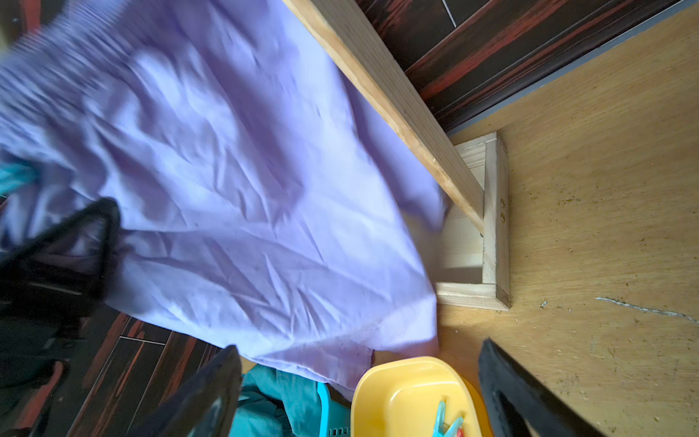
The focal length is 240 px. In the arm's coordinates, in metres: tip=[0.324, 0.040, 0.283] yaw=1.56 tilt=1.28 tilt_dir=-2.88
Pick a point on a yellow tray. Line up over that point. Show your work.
Yellow tray: at (401, 390)
Where the gripper would land: (534, 412)
Error right in the picture ≈ -0.151 m
Error up in the picture ≈ 0.028 m
Picture right, in the arm's axes = (cos(yaw), sin(yaw)) = (cos(1.56), sin(1.56)) = (0.011, 1.000)
Picture up, in the arm's axes = (-sin(yaw), cos(yaw)) = (-1.000, 0.011)
Move = error right × picture right + error up × picture up = -0.151 × (0.011, 1.000) + 0.028 × (-1.000, 0.011) = (-0.030, -0.151) m
New position = tip + move = (0.324, 0.040) + (-0.030, -0.151) = (0.294, -0.111) m
Length of the move = √((-0.030)² + (-0.151)²) = 0.154 m
Lined up before the move (within 0.02 m)? 0.154 ≥ 0.02, so no
